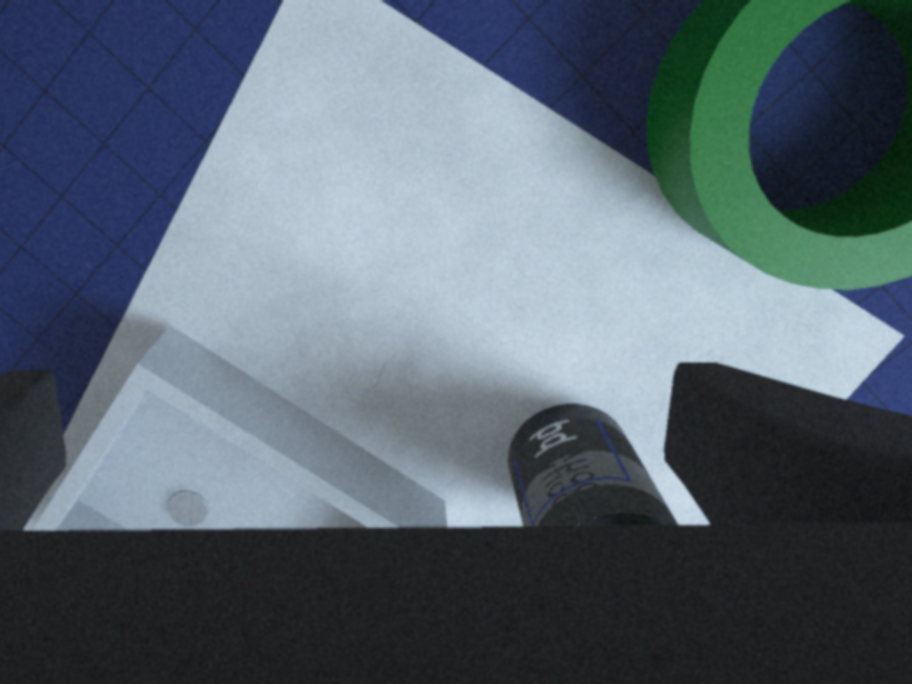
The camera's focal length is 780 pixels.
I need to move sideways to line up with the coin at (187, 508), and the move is 80 mm to the left.
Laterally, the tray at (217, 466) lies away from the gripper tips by 65 mm to the left.
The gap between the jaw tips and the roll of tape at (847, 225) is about 235 mm.
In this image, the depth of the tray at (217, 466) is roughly 360 mm.
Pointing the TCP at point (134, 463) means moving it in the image down.
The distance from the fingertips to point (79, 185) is 238 mm.
